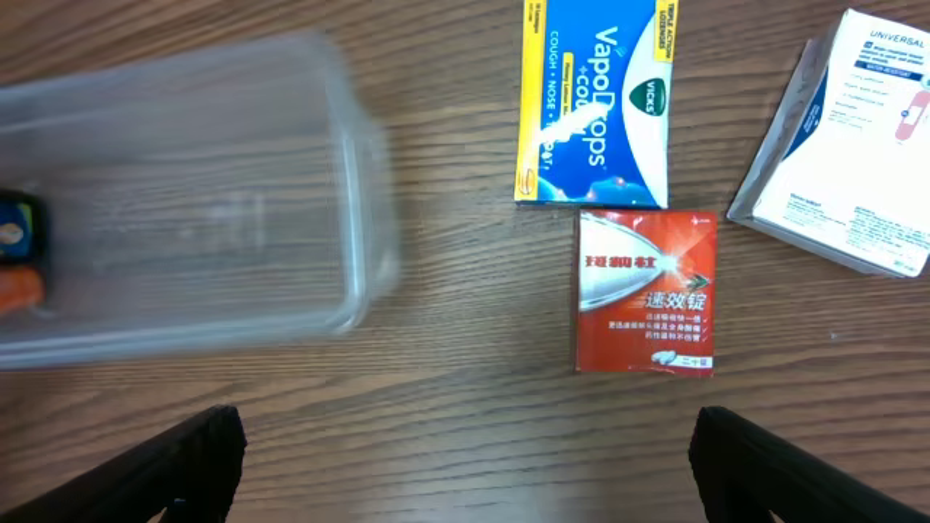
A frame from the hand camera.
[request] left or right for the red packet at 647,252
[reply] right
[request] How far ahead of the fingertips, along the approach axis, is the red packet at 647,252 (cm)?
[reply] 15.5
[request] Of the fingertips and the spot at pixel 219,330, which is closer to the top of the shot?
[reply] the spot at pixel 219,330
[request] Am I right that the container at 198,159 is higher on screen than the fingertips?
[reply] yes
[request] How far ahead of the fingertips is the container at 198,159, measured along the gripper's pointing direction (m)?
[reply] 0.248
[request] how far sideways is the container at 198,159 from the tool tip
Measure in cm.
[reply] left: 18.2
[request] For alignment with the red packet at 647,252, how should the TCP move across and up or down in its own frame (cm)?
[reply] right: 9.7 / down: 2.8
